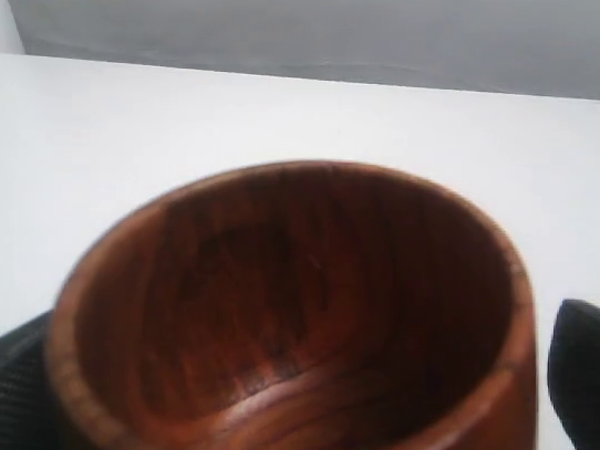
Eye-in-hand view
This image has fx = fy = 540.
Query: How much distance separates the camera from the point at (85,3)?
A: 45.8 cm
B: 99.9 cm
Result: A
Query: Range to the point at (142,104)?
A: 52.1 cm
B: 79.6 cm
C: 34.2 cm
D: 22.4 cm
Result: C
Query: What's the camera depth reading for the point at (264,28)?
A: 21.5 cm
B: 39.5 cm
C: 6.3 cm
D: 11.7 cm
Result: B
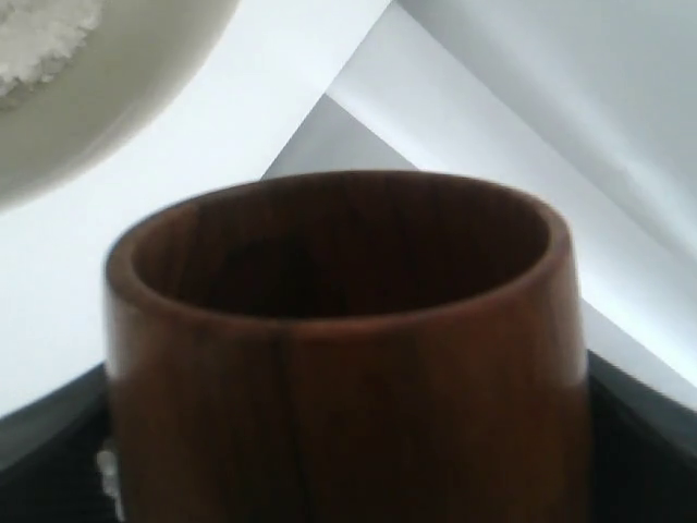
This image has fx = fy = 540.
Query: How much distance separates the camera from the point at (374,132)?
A: 66.6 cm
B: 15.3 cm
C: 25.0 cm
D: 40.8 cm
Result: D
Query: Range to the point at (394,147)?
A: 40.4 cm
B: 62.0 cm
C: 26.3 cm
Result: A
Query: What's the camera depth reading for the point at (435,145)?
A: 128.8 cm
B: 39.4 cm
C: 71.2 cm
Result: B
